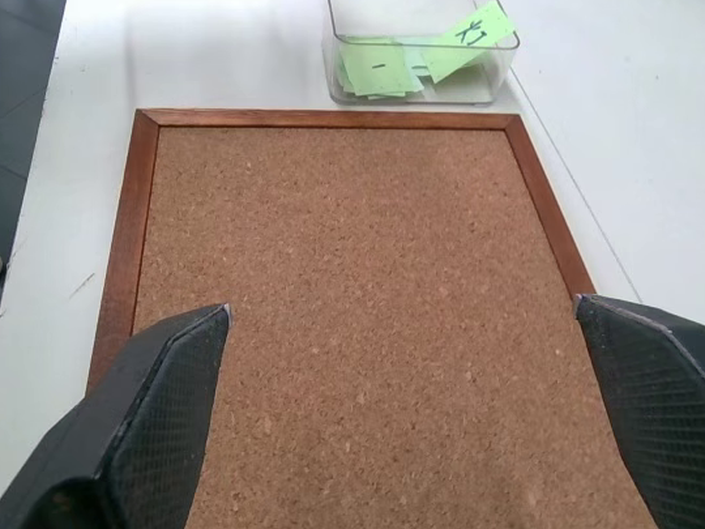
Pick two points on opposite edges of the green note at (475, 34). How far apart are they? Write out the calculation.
True size ≈ 7.2 cm
Endpoints: (428, 67), (504, 15)
Size in the image = √((504 − 428)² + (67 − 15)²) = 92 px
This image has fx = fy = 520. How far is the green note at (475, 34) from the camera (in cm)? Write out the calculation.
Distance = focal length × true size / size in the image = 520 × 7.2 / 92 = 40.7 cm
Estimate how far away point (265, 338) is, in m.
0.28
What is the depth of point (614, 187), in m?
0.38
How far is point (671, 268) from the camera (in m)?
0.34
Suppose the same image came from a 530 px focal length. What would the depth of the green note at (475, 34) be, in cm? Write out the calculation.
Distance = focal length × true size / size in the image = 530 × 7.2 / 92 = 41.5 cm
